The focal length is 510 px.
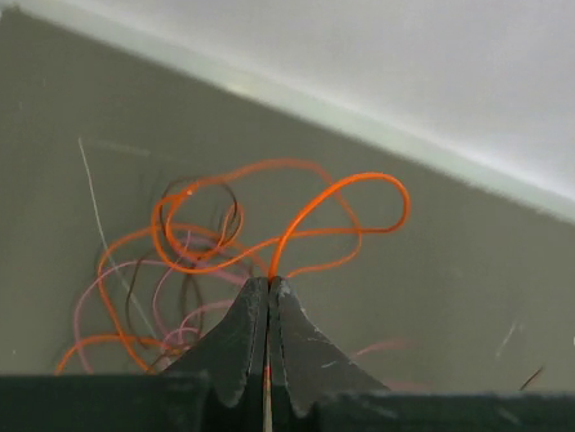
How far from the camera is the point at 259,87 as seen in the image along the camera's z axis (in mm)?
450

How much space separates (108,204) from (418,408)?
364mm

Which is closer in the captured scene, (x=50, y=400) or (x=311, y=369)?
(x=50, y=400)

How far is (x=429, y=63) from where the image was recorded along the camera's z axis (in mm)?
411

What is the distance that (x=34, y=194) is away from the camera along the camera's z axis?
0.352m

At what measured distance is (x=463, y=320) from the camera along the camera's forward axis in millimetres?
439

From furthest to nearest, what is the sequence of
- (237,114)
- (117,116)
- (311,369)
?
(237,114) → (117,116) → (311,369)

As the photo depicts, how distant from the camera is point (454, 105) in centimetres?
44.9

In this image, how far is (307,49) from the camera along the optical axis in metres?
0.420

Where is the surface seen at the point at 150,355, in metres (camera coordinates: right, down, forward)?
(-0.096, 0.097, 0.344)

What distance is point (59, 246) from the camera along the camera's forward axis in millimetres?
347

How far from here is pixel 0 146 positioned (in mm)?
355

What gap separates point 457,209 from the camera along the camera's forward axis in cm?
47.5

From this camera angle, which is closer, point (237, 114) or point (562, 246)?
point (237, 114)

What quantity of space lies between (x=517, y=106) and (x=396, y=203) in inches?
5.09

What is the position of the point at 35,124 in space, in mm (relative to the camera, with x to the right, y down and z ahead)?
(-189, -69, 368)

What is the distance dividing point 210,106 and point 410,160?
0.191m

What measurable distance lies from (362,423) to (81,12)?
46.1 centimetres

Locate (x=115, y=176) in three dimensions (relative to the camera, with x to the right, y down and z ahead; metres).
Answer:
(-0.130, -0.030, 0.377)

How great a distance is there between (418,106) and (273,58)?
0.136 meters

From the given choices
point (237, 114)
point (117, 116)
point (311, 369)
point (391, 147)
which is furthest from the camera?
point (391, 147)

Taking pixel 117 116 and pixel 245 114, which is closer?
pixel 117 116

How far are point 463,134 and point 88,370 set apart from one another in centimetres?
38.2
